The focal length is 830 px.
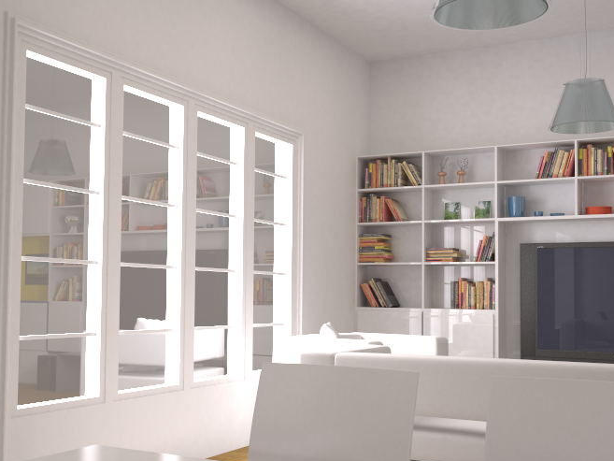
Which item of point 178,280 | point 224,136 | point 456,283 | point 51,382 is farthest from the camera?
point 456,283

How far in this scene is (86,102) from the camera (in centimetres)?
468

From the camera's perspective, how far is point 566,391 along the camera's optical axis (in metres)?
2.08

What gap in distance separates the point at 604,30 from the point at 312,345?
418cm

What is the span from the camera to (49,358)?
4.34 metres

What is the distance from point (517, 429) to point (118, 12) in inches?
146

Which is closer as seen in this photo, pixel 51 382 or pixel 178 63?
pixel 51 382

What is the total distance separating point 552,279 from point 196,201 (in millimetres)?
3478

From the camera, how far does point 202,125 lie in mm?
5775

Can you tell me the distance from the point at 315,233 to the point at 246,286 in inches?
50.6

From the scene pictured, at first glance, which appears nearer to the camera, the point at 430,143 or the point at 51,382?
the point at 51,382

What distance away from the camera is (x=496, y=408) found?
2.10 meters

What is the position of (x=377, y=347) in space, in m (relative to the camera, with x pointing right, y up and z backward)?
(0.38, -0.63, -4.50)

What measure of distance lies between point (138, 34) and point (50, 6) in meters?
0.76

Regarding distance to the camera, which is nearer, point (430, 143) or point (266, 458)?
point (266, 458)

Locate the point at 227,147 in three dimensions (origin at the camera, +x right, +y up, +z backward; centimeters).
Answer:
(-58, 61, -607)

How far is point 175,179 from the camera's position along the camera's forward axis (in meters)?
5.46

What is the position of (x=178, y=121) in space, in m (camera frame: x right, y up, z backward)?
(-0.86, 0.73, -5.51)

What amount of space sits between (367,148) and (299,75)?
1587 mm

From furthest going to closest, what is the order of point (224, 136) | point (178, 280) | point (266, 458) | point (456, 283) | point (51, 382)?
point (456, 283) → point (224, 136) → point (178, 280) → point (51, 382) → point (266, 458)

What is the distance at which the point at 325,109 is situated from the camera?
7.53 m

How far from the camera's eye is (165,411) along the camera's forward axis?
17.1 ft

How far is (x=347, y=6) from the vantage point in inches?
272
